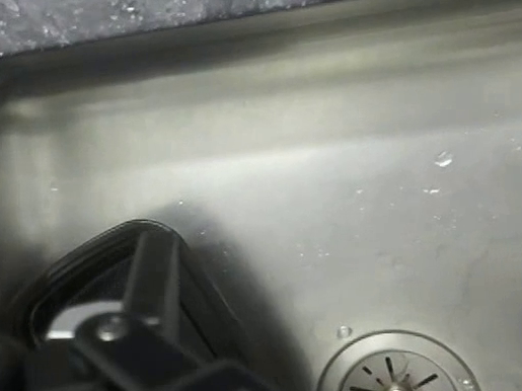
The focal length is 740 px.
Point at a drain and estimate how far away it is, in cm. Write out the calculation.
Location: (395, 377)
Edge pixels: (320, 381), (471, 374)
Span in the image = sqrt((471 - 320)**2 + (381 - 374)**2) = 151 px
True span ~ 10.4 cm
Distance from the camera = focal length * true span / span in the image = 740 * 10.4 / 151 = 51.0 cm
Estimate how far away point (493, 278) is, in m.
0.50
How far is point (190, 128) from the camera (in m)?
0.53
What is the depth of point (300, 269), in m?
0.53
